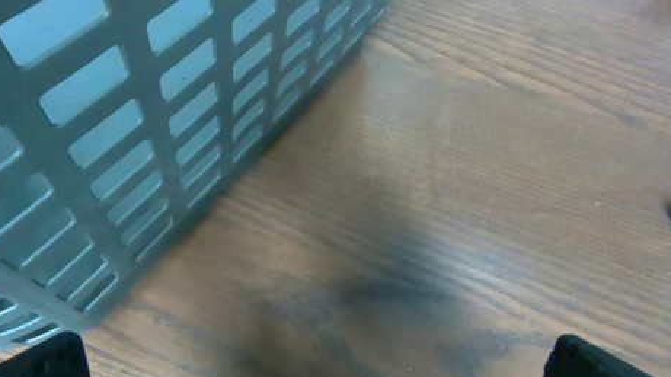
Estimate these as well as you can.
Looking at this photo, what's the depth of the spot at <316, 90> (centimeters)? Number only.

31.8

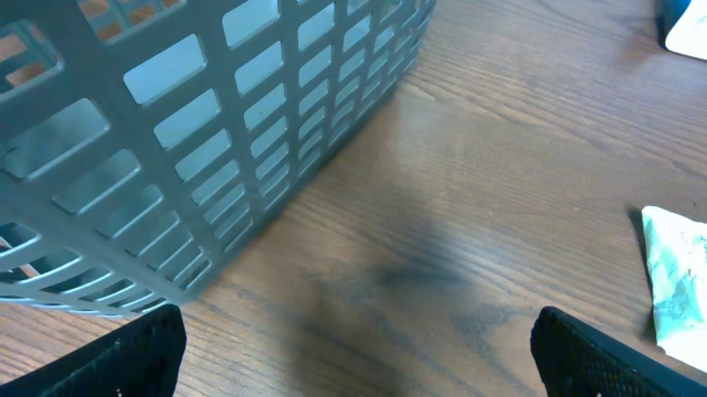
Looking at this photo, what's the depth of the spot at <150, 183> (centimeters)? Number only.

13.1

